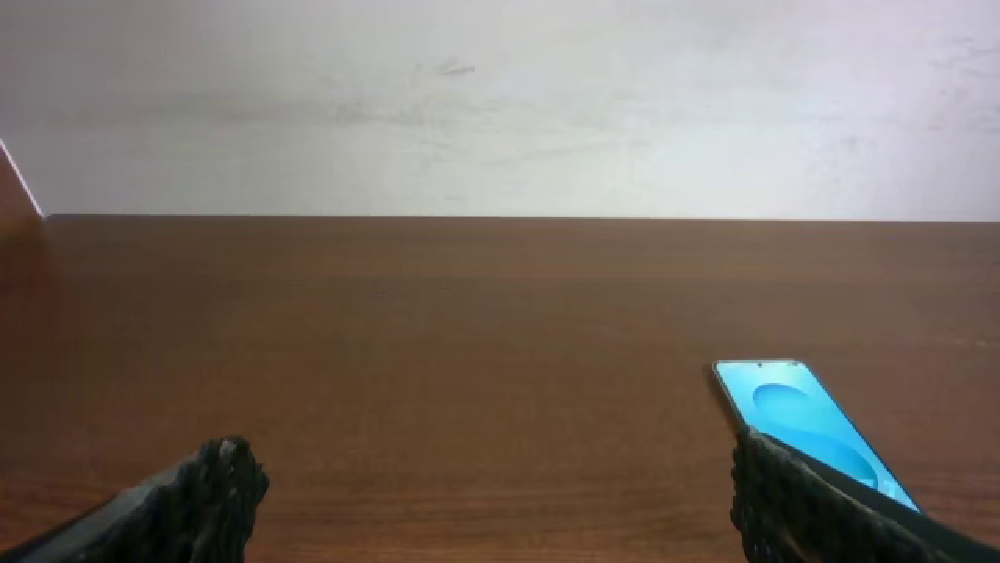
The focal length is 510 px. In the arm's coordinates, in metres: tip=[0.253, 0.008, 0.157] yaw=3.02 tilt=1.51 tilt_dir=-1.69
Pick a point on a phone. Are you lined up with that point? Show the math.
Phone: at (783, 404)
Where the gripper would land if lowered straight down: below the picture
Gap right in the picture ≈ 0.192 m
Gap up in the picture ≈ 0.188 m
Picture right, in the arm's axes = (cos(yaw), sin(yaw)) = (cos(3.02), sin(3.02)) = (-0.993, 0.121)
Picture up, in the arm's axes = (-sin(yaw), cos(yaw)) = (-0.121, -0.993)
Move = gap right × picture right + gap up × picture up = 0.192 × (-0.993, 0.121) + 0.188 × (-0.121, -0.993) = (-0.213, -0.163) m
Goal = tip + move = (0.253, 0.008) + (-0.213, -0.163) = (0.040, -0.155) m
Length of the move = √((-0.213)² + (-0.163)²) = 0.268 m
Lined up (within 0.02 m)? 0.268 ≥ 0.02, so no
